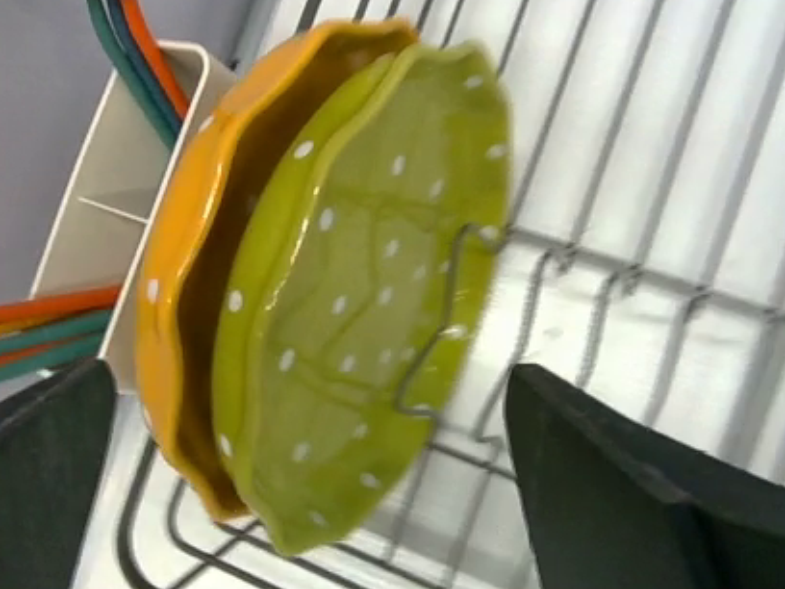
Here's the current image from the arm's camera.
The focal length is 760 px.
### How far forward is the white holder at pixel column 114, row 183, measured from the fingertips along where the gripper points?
13.1 centimetres.

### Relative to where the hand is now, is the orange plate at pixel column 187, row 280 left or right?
Left, that's it.

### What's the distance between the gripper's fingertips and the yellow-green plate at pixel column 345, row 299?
It's 12.2 centimetres.

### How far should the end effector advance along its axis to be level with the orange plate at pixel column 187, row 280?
It's 5.5 centimetres.

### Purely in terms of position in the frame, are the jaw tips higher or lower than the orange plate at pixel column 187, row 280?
In the frame, the jaw tips appear lower than the orange plate at pixel column 187, row 280.

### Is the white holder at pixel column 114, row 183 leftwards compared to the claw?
Yes

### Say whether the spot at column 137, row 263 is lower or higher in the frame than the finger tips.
In the frame, the spot at column 137, row 263 appears higher than the finger tips.

